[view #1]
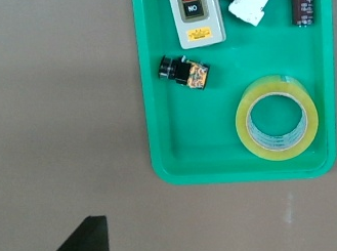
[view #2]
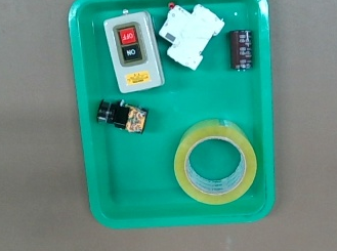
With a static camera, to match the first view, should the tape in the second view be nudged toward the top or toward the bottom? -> Toward the top
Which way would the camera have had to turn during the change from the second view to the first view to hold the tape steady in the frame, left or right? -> Right
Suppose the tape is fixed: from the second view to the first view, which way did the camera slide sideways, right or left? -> Left
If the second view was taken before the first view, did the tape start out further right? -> No
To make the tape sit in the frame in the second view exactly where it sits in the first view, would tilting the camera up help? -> No
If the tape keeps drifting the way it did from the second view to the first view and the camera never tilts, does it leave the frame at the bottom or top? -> Top
